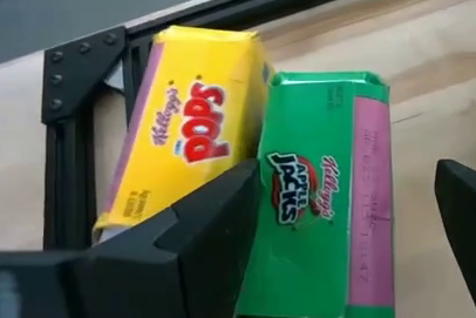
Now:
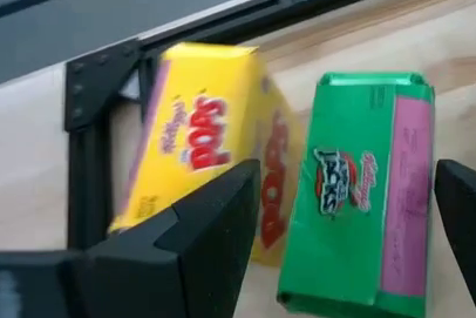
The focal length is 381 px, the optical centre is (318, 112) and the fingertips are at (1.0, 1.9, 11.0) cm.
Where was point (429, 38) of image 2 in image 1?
[428, 32]
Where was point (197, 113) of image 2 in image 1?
[192, 101]
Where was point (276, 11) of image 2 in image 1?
[270, 0]
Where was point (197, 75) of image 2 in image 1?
[192, 60]
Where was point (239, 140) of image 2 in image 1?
[238, 130]
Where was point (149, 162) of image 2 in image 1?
[138, 154]
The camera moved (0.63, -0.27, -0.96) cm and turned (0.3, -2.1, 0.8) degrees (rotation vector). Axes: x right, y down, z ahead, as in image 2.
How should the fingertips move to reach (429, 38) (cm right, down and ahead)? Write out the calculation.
In image 1: (428, 32)
Lens distortion: small
Corrected for the turn = (428, 32) rotated by (-0.3, 2.1, -0.8) degrees = (442, 32)
Shift in x = 442 - 429 = 13 px
Pixels from centre = 442 - 318 = 124 px
Depth = (focal length × move right - pixels from centre × move ahead) / shift = (381 × 0.63 - 124 × (-0.96)) / 13 = (240.03 - (-119.04)) / 13 = 359.07 / 13 = 27.6 cm
Right of the camera = (x - centre x) × depth / focal length = (429 - 318) × 27.6 / 381 = 8.0 cm
Down from the camera = (y - centre y) × depth / focal length = (38 - 112) × 27.6 / 381 = -5.4 cm
From the fingertips = (right, down, depth) - fingertips = (8.0, -5.4, 27.6) - (1.0, 1.9, 11.0) = (7.0, -7.3, 16.6) cm
Would closing now pinch that exact spot? no
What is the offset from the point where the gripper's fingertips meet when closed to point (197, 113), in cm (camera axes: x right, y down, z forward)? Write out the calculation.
In image 1: (192, 101)
Lens distortion: small
Corrected for the turn = (192, 101) rotated by (-0.3, 2.1, -0.8) degrees = (207, 105)
Shift in x = 207 - 197 = 10 px
Pixels from centre = 207 - 318 = -111 px
Depth = (focal length × move right - pixels from centre × move ahead) / shift = (381 × 0.63 - (-111) × (-0.96)) / 10 = (240.03 - 106.56) / 10 = 133.47 / 10 = 13.3 cm
Right of the camera = (x - centre x) × depth / focal length = (197 - 318) × 13.3 / 381 = -4.2 cm
Down from the camera = (y - centre y) × depth / focal length = (113 - 112) × 13.3 / 381 = 0.0 cm
From the fingertips = (right, down, depth) - fingertips = (-4.2, 0.0, 13.3) - (1.0, 1.9, 11.0) = (-5.2, -1.9, 2.3) cm
Would closing now pinch that exact spot? no
